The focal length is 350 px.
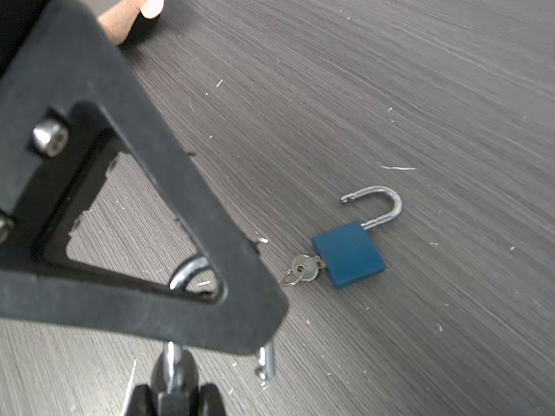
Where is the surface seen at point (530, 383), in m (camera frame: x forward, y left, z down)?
(0.244, -0.133, 0.091)

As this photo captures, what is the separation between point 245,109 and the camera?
0.35 m

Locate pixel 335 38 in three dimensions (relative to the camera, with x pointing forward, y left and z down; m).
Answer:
(0.385, -0.053, -0.163)

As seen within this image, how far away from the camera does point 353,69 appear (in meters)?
0.36

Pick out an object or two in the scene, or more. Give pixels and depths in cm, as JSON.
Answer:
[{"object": "blue padlock", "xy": [349, 253], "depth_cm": 26.6}, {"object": "key", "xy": [303, 267], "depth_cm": 27.2}, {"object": "small dark padlock", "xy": [175, 372], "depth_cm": 8.0}]

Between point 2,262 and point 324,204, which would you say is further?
point 324,204

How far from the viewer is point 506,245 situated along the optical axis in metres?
0.28

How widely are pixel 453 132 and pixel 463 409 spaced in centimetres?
18.7

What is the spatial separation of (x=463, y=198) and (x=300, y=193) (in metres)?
0.11

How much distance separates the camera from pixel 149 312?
0.231ft

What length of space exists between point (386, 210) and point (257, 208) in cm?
9.5

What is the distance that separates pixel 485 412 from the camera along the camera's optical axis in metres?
0.24

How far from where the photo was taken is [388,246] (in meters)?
0.28

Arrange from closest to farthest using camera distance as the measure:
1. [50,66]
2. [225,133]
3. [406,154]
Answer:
[50,66] → [406,154] → [225,133]

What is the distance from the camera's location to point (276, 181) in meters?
0.31

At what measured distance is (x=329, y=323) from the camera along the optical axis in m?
0.26

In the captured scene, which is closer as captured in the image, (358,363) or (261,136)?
(358,363)

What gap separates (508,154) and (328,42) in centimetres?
18.0
